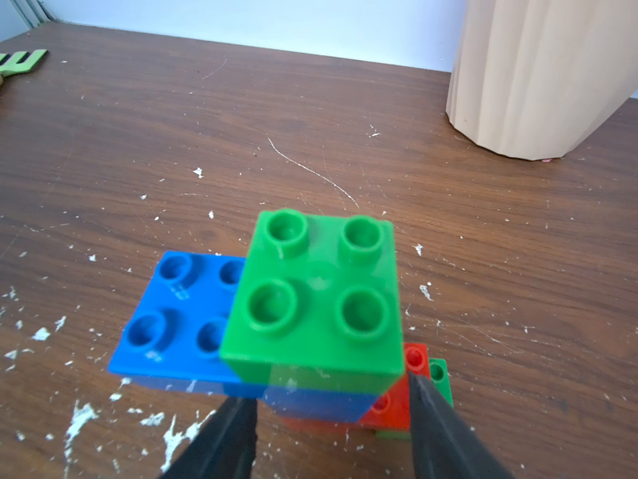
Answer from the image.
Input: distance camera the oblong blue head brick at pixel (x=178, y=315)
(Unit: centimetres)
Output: 7.0
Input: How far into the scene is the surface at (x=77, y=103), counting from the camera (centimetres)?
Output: 37.2
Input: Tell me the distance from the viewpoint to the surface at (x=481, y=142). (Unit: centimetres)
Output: 29.4
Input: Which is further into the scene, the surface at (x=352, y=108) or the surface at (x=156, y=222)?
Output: surface at (x=352, y=108)
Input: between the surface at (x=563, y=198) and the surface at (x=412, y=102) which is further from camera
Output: surface at (x=412, y=102)
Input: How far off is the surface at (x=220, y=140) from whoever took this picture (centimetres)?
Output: 32.0
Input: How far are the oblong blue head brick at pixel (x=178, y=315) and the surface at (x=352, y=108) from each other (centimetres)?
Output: 35.0
